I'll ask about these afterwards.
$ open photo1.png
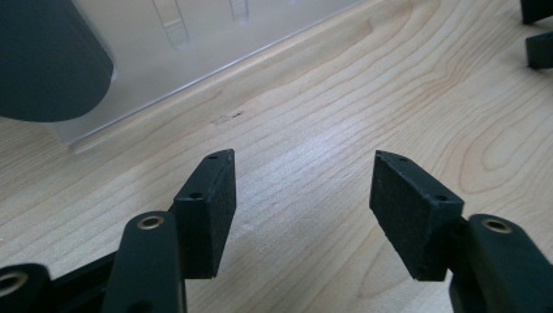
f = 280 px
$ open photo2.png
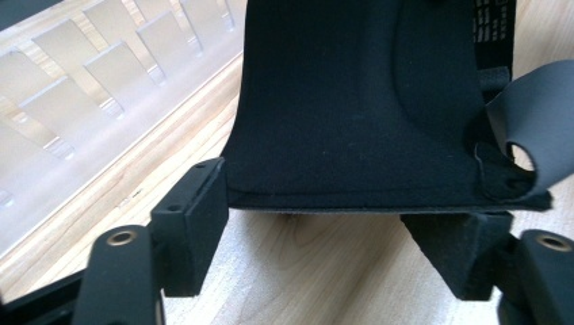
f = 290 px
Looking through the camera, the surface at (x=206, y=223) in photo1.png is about 77 mm away.
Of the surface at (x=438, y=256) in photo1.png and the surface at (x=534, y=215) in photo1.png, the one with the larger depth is the surface at (x=534, y=215) in photo1.png.
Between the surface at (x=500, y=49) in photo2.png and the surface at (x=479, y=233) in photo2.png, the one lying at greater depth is the surface at (x=500, y=49) in photo2.png.
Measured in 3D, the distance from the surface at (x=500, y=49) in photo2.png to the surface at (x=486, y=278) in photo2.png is 155 mm.
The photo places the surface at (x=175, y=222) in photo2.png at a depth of 81 mm.
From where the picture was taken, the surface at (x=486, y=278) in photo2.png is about 86 mm away.
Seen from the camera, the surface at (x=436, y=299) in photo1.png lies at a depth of 179 mm.
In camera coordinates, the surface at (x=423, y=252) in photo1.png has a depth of 76 mm.
